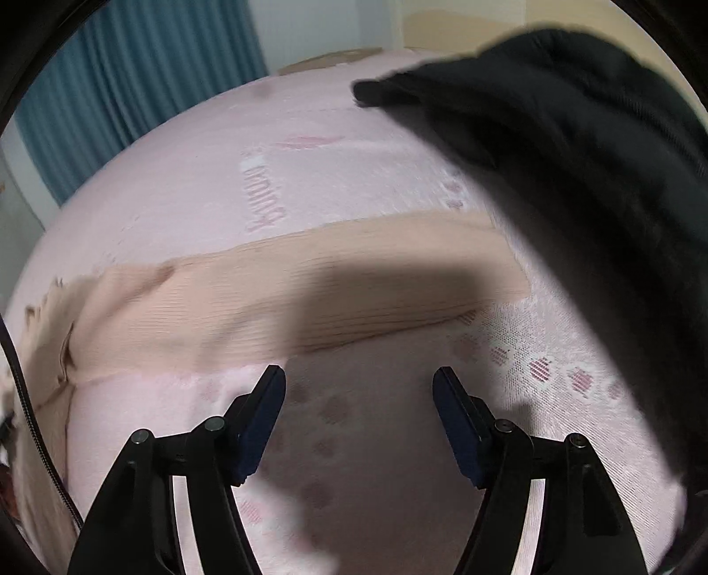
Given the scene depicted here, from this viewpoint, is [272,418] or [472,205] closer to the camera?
[272,418]

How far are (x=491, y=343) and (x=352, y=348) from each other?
0.217 feet

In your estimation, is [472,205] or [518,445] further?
[472,205]

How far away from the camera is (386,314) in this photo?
132mm

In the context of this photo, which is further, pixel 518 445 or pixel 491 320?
pixel 491 320

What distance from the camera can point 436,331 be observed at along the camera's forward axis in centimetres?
12.6

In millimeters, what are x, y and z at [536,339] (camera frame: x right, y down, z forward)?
(87, 18, 114)

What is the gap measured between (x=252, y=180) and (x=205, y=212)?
2.19 inches

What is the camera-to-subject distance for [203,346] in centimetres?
13.5

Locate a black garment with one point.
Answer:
(575, 155)

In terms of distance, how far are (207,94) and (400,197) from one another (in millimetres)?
1904

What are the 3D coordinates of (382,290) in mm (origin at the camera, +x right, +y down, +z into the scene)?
(12, -6, 140)

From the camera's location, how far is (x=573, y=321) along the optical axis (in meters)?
0.115

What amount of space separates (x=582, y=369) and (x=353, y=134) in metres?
0.304

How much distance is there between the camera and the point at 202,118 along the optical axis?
546mm

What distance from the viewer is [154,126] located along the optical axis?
1135 millimetres

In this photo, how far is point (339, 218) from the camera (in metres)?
0.180

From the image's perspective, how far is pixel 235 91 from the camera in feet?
2.497
